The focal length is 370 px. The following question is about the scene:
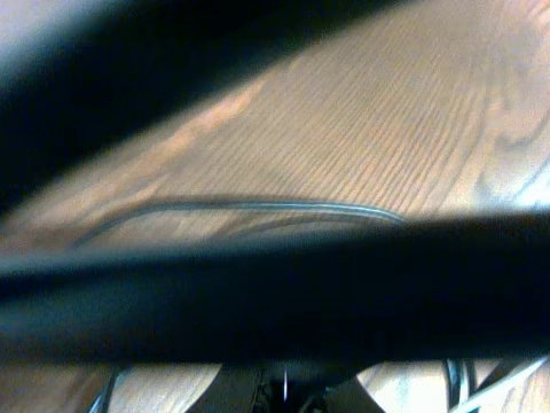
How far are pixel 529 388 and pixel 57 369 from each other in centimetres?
28.9

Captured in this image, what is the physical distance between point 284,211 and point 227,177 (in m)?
0.044

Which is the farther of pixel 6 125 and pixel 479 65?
pixel 479 65

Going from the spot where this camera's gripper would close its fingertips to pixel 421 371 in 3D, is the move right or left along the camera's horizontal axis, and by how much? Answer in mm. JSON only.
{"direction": "right", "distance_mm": 87}

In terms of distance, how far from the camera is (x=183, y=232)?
0.733 feet

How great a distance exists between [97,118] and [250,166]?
101mm

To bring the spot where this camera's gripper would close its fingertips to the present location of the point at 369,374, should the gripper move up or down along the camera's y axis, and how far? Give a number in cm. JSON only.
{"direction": "down", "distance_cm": 6.3}

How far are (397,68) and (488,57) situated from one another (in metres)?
0.137

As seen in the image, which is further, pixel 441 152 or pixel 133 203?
pixel 441 152

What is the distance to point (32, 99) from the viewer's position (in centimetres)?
23.0

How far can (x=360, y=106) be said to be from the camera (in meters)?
0.309

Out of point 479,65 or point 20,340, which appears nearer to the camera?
point 20,340

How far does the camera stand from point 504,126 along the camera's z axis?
35.6 cm

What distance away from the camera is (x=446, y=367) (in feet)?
0.739

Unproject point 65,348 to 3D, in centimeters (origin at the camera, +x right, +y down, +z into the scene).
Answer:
(-9.9, 6.7, 17.7)

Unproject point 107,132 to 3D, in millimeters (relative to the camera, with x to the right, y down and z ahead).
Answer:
(-105, -46, 235)

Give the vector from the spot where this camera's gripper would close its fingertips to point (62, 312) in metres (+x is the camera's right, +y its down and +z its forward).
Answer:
(-0.104, 0.017, 0.086)

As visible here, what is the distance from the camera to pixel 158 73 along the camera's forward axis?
26.5 centimetres

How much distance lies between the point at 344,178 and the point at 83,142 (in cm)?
17.4

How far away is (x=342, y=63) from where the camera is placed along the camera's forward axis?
325 millimetres

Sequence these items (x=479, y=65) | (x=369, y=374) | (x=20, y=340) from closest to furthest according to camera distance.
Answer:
1. (x=20, y=340)
2. (x=369, y=374)
3. (x=479, y=65)

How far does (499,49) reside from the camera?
41.2 cm

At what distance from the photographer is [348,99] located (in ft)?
1.013

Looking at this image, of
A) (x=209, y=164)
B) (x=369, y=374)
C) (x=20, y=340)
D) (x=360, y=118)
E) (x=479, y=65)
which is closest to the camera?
(x=20, y=340)

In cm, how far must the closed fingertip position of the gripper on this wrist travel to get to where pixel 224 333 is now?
10.8

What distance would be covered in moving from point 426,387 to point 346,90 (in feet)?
0.753

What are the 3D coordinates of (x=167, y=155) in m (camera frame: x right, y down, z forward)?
(-0.068, -0.033, 0.241)
